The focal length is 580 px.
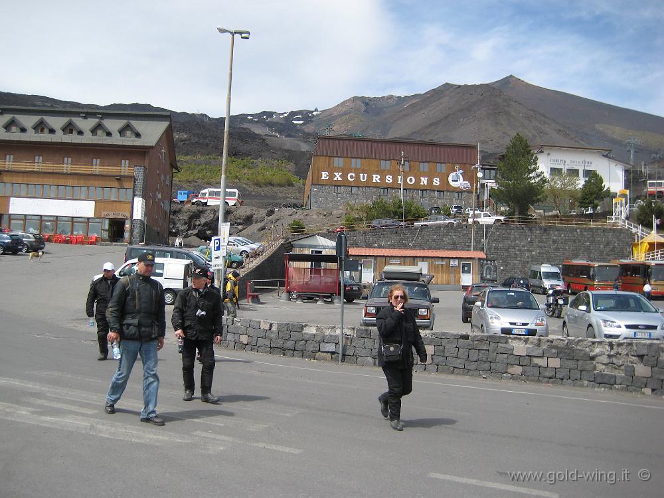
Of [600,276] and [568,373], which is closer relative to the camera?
[568,373]

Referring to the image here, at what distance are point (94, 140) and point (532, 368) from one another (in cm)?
5336

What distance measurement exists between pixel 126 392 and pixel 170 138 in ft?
206

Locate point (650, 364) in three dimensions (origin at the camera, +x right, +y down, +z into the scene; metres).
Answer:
(5.90, 2.15, 10.67)

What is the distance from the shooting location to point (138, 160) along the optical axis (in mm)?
56000

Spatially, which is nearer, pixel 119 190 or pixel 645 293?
pixel 645 293

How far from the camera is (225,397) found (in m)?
8.02

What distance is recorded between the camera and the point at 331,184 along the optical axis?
76.2 meters

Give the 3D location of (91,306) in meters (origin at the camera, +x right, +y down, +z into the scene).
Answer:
(-4.77, 1.14, 11.45)

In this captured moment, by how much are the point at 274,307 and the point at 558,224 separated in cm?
4300

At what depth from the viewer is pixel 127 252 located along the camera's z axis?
26.7m

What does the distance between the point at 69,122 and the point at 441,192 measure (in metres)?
46.5

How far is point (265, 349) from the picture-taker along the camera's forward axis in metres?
13.4

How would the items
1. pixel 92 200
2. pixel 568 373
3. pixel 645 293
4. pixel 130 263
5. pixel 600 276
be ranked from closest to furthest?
1. pixel 568 373
2. pixel 130 263
3. pixel 645 293
4. pixel 600 276
5. pixel 92 200

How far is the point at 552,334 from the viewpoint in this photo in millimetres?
18578

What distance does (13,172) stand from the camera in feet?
180

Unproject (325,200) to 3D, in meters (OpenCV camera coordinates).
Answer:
(-0.92, -6.36, 76.00)

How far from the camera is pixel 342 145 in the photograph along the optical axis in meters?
77.1

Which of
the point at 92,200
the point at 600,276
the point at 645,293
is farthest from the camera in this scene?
the point at 92,200

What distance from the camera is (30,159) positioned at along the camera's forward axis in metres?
55.5

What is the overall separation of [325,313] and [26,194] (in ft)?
138

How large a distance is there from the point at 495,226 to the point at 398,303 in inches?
2056
